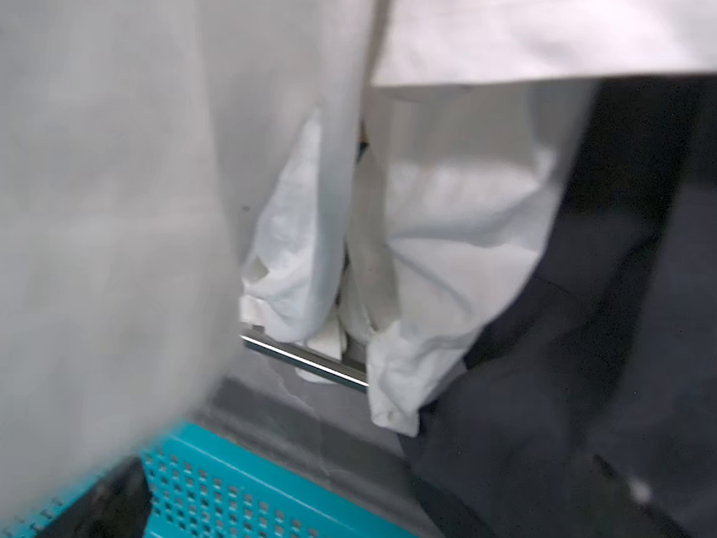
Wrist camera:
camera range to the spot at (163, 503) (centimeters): 30
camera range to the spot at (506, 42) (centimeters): 8
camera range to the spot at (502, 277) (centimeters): 20
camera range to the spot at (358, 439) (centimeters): 36
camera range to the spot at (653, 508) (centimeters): 7
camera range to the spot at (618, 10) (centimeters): 7
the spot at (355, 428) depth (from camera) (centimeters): 37
